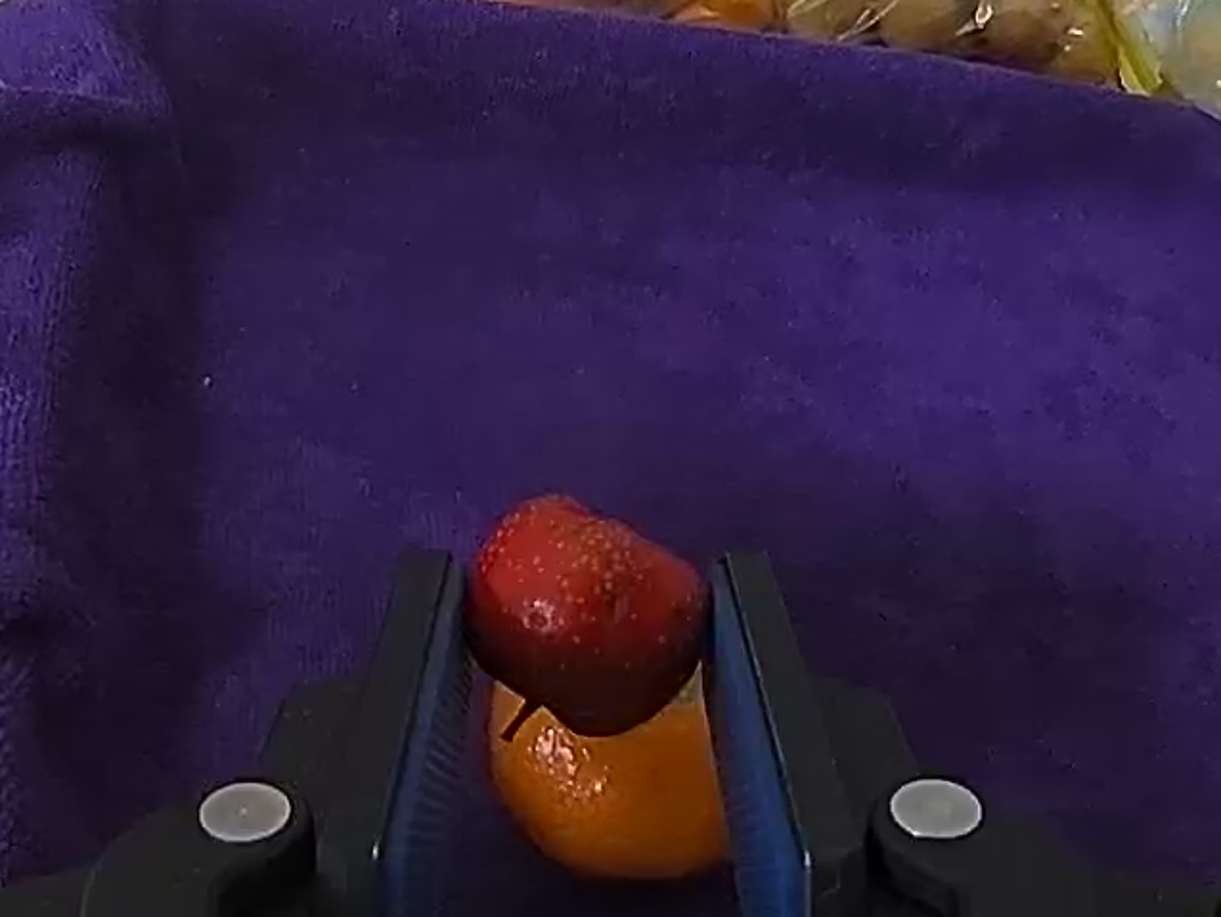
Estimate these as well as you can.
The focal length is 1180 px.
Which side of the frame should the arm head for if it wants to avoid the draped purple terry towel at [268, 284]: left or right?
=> right
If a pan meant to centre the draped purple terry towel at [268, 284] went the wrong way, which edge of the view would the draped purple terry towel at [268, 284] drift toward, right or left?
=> left
